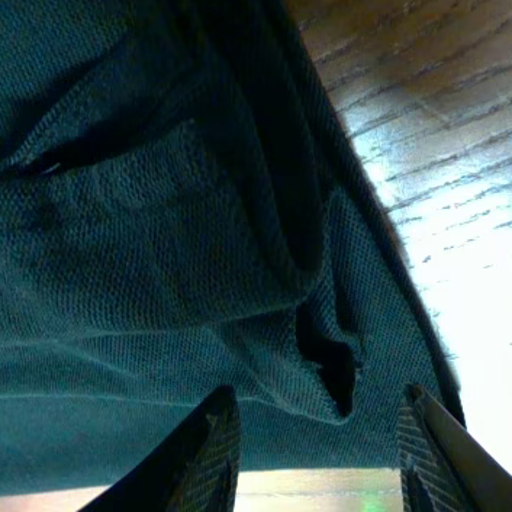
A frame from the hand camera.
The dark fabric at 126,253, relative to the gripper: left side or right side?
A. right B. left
B
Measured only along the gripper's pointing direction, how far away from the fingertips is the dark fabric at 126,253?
6 millimetres
